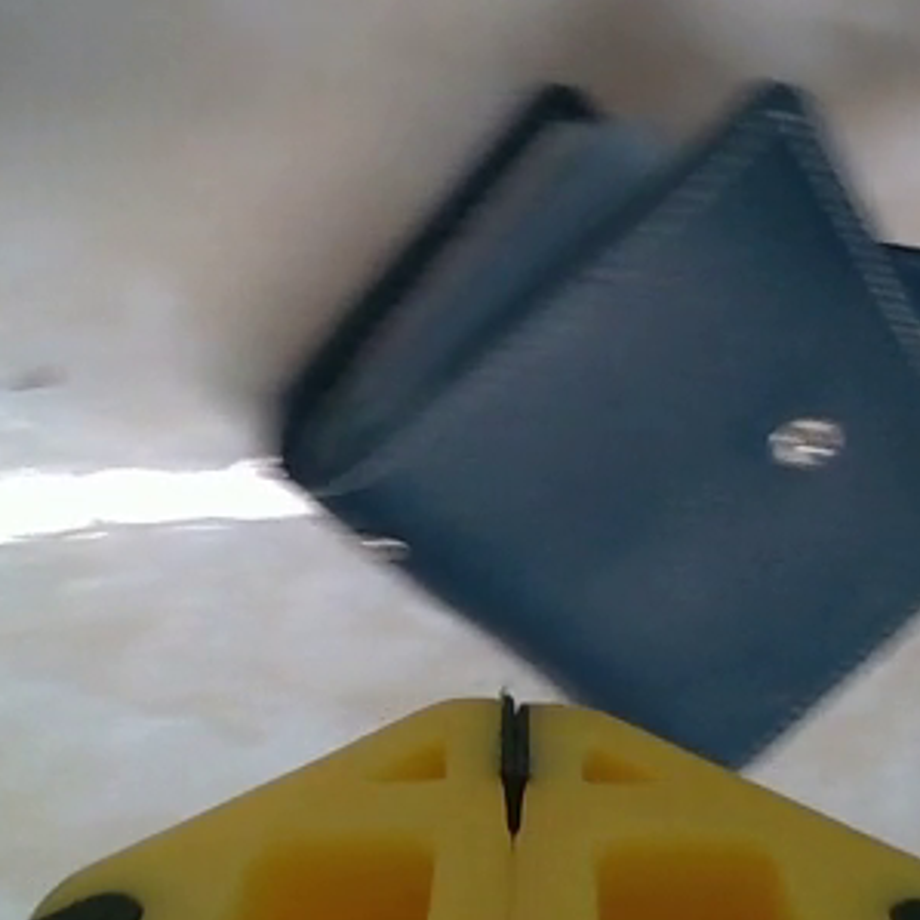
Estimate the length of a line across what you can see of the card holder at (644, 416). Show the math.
True span ≈ 7.8 cm
Edges: (502, 637), (849, 198)
Apparent span = √((849 − 502)² + (637 − 198)²) = 560 px
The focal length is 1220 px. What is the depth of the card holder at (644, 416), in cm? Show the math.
Depth = focal length × true span / apparent span = 1220 × 7.8 / 560 = 17.0 cm
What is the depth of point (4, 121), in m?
0.138
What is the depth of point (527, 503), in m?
0.162
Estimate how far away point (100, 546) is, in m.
0.160
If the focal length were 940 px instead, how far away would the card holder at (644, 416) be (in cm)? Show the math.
Depth = focal length × true span / apparent span = 940 × 7.8 / 560 = 13.1 cm
